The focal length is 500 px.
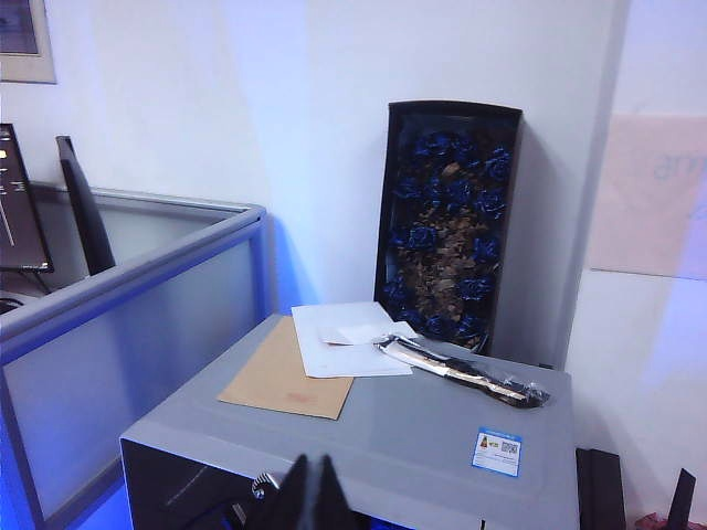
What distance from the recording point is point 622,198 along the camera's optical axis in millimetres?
677

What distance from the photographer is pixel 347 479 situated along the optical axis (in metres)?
0.477

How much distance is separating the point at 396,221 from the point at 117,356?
0.487m

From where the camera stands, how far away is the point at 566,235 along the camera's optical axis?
895 millimetres

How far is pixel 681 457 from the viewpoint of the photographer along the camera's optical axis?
0.762m

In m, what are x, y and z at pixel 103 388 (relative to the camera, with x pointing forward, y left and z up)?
(0.694, 0.352, -0.172)

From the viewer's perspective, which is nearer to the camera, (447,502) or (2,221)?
(447,502)

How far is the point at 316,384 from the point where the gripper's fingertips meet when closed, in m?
0.537

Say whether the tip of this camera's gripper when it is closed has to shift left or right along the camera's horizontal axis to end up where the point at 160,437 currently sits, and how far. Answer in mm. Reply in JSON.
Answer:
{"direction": "left", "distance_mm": 198}

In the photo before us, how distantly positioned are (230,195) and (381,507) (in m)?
0.801

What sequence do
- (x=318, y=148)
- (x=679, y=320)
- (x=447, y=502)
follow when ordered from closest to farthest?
1. (x=447, y=502)
2. (x=679, y=320)
3. (x=318, y=148)

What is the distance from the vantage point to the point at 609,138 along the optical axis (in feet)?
2.169

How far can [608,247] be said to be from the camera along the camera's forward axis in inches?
27.66

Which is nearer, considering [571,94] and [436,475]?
[436,475]

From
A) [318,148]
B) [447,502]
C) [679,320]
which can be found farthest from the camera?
[318,148]

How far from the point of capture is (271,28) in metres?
0.935

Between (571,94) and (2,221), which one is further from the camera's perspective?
(2,221)

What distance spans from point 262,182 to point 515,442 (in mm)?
734

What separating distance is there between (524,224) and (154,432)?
685mm

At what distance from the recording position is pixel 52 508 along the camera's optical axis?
2.070ft

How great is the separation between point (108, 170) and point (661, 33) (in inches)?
43.90

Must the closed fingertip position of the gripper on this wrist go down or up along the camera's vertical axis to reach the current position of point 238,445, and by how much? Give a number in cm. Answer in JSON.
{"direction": "down", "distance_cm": 15.0}

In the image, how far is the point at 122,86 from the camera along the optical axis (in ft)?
3.567

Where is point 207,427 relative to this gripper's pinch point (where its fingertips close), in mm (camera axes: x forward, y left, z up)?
(443, 154, -139)

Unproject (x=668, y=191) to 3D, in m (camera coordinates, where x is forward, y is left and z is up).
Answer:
(0.656, -0.402, 0.093)

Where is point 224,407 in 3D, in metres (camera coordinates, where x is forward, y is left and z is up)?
(0.572, 0.153, -0.164)

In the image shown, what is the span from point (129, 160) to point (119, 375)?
0.612 metres
